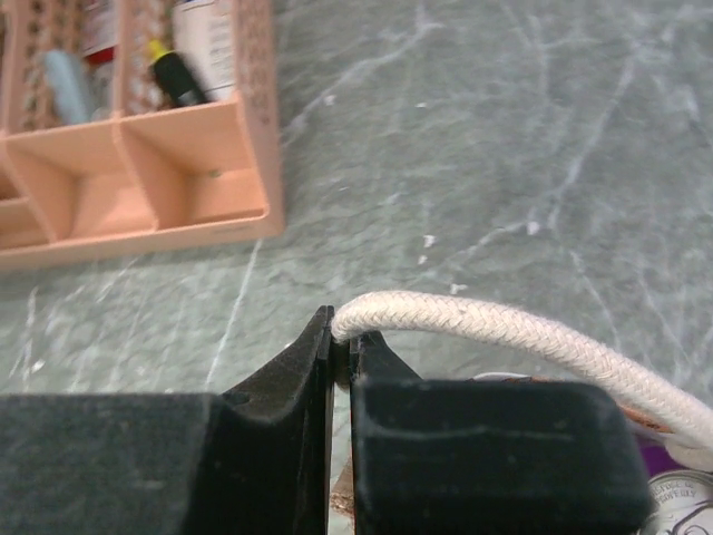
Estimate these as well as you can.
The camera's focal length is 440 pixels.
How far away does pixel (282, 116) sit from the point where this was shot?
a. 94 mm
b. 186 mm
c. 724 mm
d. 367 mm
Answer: d.
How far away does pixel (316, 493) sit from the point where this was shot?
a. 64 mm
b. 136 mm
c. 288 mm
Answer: a.
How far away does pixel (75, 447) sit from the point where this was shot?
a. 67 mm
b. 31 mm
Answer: b.
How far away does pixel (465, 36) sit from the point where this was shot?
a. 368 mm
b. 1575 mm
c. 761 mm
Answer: a.
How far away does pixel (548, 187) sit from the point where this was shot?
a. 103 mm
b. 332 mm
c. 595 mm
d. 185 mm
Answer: b.
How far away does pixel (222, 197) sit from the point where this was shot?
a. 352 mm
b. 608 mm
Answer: a.
